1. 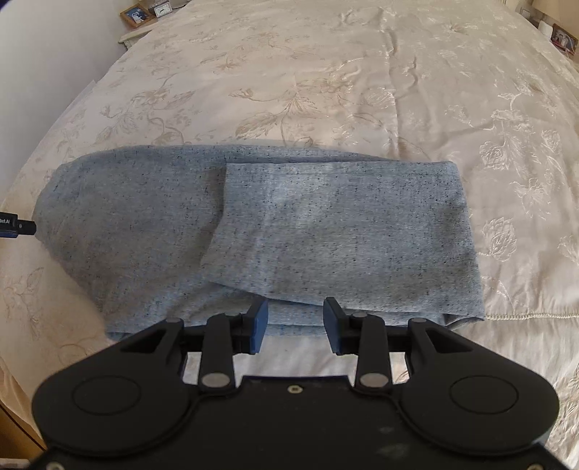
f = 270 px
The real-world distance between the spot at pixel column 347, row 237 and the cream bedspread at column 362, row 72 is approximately 32 cm.
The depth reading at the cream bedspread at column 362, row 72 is 39 cm.
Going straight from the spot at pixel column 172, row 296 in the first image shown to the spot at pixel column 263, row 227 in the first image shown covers 12 cm.
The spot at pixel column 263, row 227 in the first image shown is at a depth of 29 cm.
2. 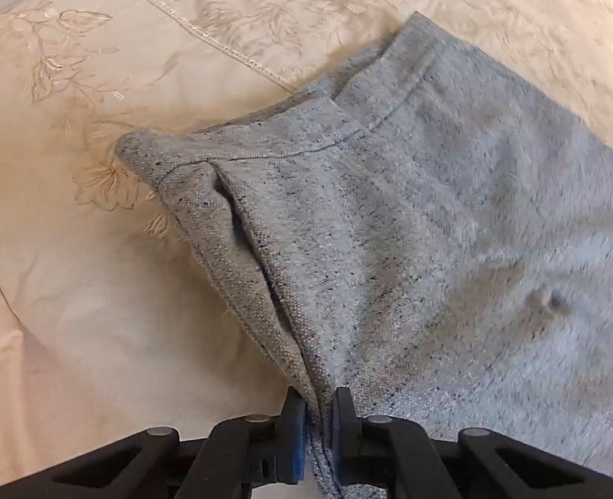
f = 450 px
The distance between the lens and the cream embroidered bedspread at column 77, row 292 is 21 cm.
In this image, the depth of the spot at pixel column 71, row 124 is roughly 27 cm.
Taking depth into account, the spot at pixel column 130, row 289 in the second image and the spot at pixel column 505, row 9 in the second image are 49 cm apart.
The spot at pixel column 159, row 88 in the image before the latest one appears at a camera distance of 46 cm.
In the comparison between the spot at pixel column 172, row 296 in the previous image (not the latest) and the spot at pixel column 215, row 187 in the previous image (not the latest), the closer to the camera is the spot at pixel column 172, row 296 in the previous image (not the latest).
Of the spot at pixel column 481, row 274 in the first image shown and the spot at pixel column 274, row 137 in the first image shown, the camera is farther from the spot at pixel column 274, row 137 in the first image shown.
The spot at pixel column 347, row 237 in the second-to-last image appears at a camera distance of 27 cm.
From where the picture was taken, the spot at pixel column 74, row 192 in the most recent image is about 24 cm away.
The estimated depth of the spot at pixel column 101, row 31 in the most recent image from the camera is 32 cm.
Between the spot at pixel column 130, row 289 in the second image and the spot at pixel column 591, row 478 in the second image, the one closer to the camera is the spot at pixel column 591, row 478 in the second image.
